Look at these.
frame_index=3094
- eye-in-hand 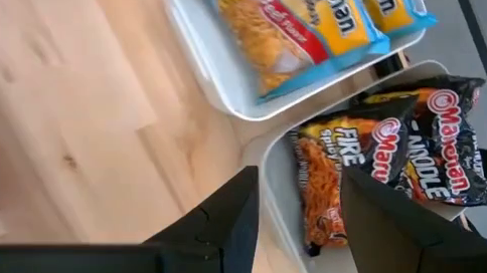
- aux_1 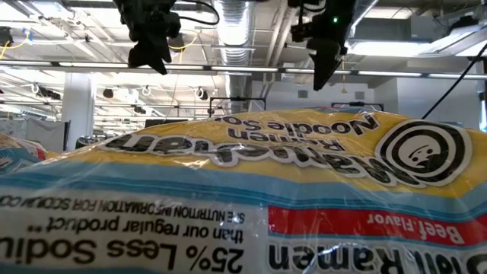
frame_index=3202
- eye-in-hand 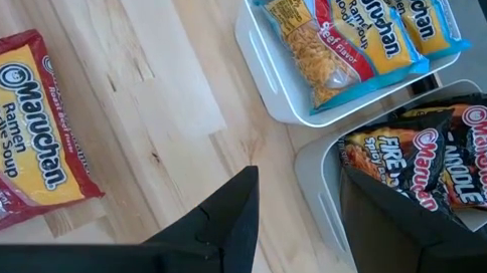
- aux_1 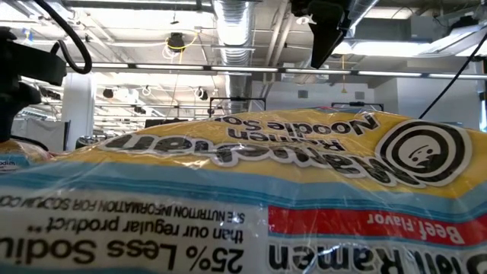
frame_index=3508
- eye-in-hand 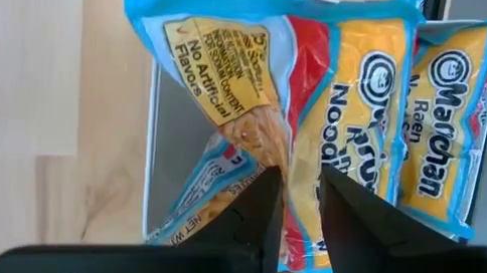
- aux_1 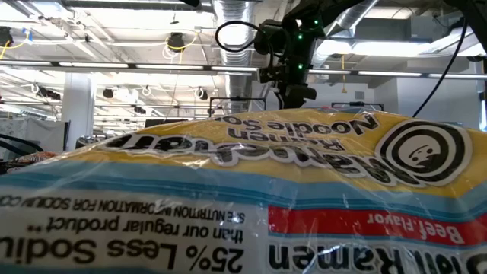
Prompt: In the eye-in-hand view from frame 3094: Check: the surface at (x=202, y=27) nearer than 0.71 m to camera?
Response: yep

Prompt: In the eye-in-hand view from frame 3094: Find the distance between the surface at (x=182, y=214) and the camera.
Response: 0.289 m

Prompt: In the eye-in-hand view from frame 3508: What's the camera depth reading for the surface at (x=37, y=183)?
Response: 0.201 m

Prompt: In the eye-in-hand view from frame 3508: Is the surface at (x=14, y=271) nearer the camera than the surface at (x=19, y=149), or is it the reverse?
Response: the surface at (x=14, y=271)

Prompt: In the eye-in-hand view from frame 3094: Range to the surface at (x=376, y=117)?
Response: 0.257 m

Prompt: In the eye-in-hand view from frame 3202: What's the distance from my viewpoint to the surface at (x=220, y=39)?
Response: 0.330 m

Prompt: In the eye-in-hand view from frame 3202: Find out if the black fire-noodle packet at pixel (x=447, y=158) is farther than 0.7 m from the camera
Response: nope

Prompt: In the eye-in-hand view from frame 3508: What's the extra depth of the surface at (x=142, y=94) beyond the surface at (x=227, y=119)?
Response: 0.093 m

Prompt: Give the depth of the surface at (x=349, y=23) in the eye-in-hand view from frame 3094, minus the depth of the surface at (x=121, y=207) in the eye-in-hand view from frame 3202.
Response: -0.070 m

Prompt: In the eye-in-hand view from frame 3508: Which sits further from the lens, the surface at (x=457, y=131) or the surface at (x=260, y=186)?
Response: the surface at (x=457, y=131)

